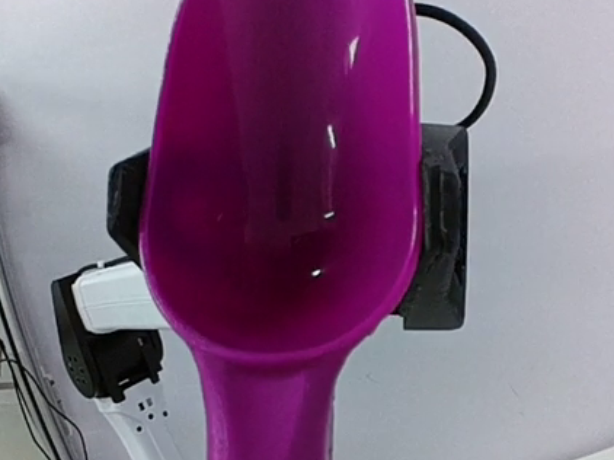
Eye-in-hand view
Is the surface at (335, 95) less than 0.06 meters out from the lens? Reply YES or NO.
NO
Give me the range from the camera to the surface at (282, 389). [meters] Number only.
0.083
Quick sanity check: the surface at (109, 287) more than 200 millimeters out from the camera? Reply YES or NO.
YES
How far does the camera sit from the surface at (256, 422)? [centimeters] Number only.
8.3
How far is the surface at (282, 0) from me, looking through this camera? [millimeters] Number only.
111
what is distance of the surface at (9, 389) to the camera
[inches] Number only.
27.4
